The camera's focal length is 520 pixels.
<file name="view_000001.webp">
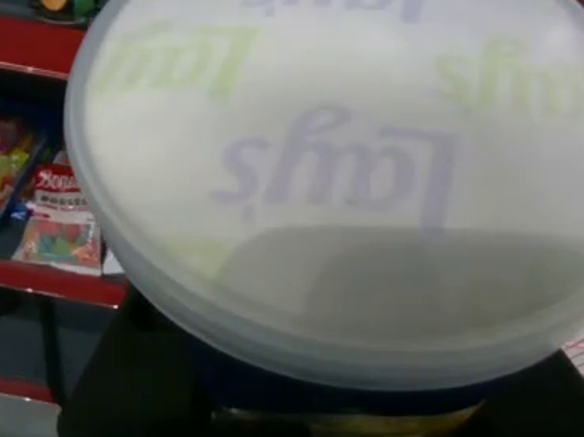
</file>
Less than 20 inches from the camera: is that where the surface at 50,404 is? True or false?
false
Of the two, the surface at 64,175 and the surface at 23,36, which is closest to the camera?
surface at 23,36
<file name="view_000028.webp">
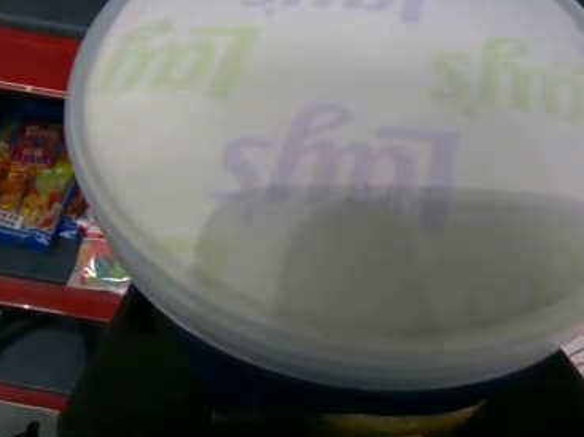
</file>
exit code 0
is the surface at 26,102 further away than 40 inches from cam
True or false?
false
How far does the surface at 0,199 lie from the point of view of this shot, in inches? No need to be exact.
27
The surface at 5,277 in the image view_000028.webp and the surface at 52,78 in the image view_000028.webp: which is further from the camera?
surface at 5,277 in the image view_000028.webp
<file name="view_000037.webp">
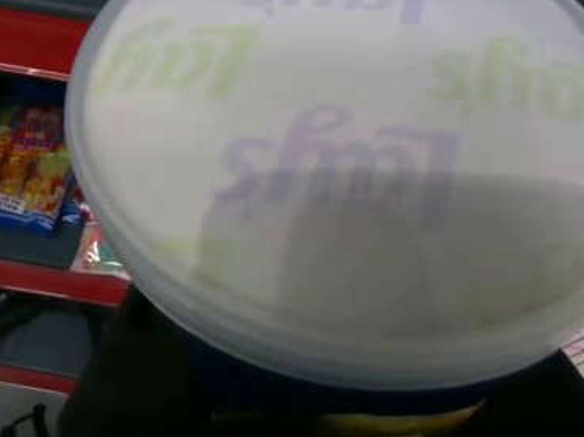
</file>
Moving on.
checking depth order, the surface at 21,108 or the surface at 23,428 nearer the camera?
surface at 21,108
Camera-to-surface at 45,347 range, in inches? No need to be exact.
39
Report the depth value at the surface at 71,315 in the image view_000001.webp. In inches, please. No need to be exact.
42
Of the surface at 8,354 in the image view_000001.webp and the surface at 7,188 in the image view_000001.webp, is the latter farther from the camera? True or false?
false
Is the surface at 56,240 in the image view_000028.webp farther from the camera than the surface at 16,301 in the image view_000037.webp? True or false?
false
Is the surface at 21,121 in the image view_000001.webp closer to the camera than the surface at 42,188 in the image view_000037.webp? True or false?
false
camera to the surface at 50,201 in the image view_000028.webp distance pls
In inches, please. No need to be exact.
28
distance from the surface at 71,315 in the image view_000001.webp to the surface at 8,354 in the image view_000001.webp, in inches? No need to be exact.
5
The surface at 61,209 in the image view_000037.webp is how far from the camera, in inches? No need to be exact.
27
